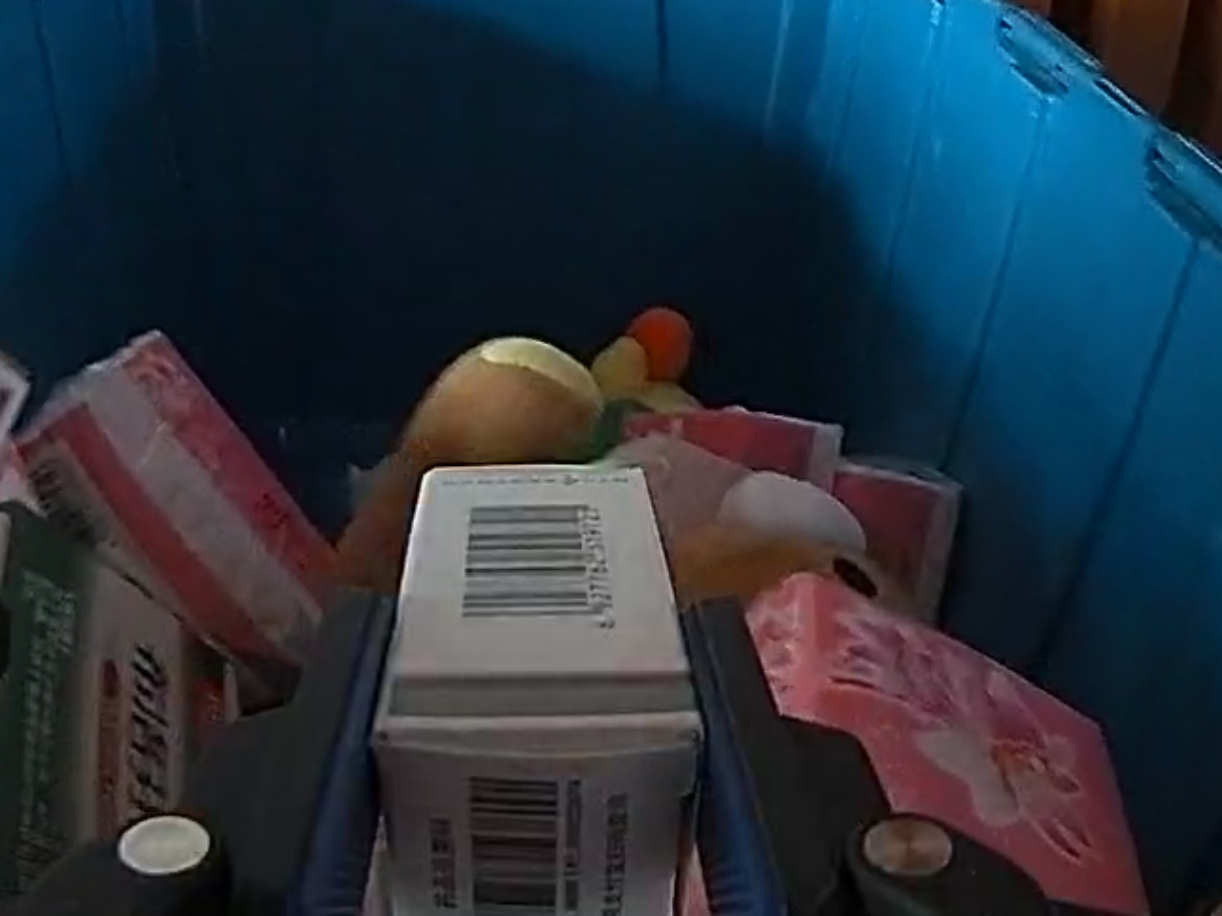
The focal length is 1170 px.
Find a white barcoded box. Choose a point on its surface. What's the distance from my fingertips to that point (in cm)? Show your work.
Where the fingertips would meet: at (533, 653), depth ~ 12.9 cm
White barcoded box: at (541, 728), depth ~ 9.8 cm
Ahead = object depth - fingertip depth = 9.8 - 12.9 = -3.1 cm
Right of the fingertips ~ 0.0 cm
Down from the fingertips ~ -0.2 cm
Distance = sqrt(ahead**2 + right**2 + down**2) = sqrt((-3.1)**2 + 0.0**2 + (-0.2)**2) = 3.1 cm
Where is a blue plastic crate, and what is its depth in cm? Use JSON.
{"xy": [340, 150], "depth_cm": 58.4}
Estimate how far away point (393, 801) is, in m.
0.099
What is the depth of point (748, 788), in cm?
8.4
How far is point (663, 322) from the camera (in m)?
0.558
